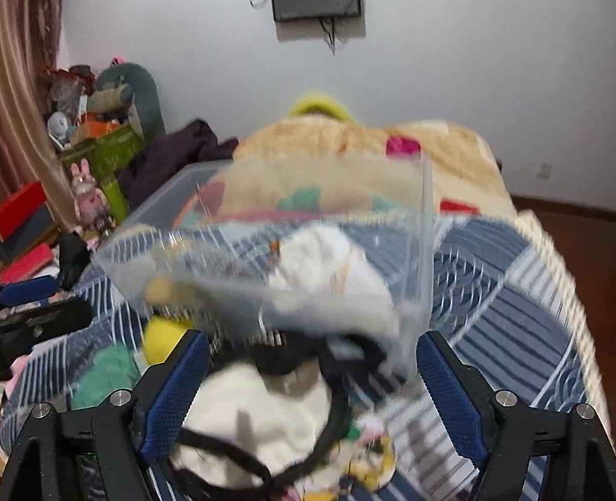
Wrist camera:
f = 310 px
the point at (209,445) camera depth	0.13 m.
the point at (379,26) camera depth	1.09 m.
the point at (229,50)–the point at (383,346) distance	1.59 m.
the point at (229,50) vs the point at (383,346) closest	The point at (383,346).
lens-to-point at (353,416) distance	0.14 m.
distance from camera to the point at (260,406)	0.15 m.
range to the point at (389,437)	0.13 m.
